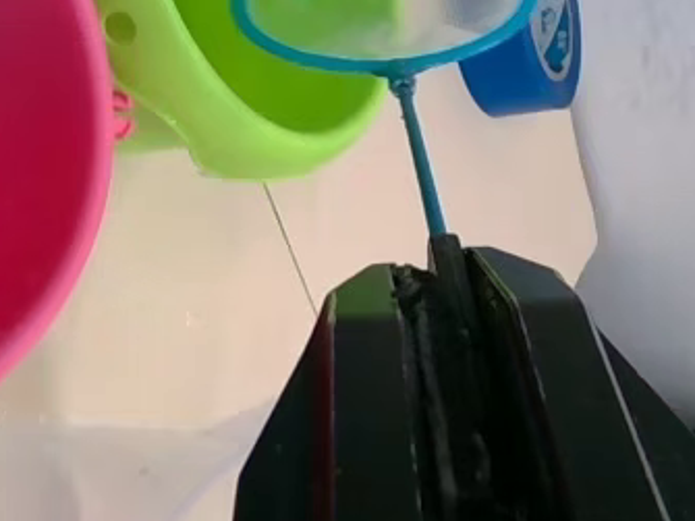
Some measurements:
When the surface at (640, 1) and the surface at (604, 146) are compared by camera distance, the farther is the surface at (604, 146).
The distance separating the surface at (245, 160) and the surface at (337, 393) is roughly 14 centimetres.
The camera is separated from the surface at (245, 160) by 20 centimetres.
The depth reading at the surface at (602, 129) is 75 centimetres.
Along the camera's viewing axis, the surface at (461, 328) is 8 centimetres out.
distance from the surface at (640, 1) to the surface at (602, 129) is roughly 13 centimetres
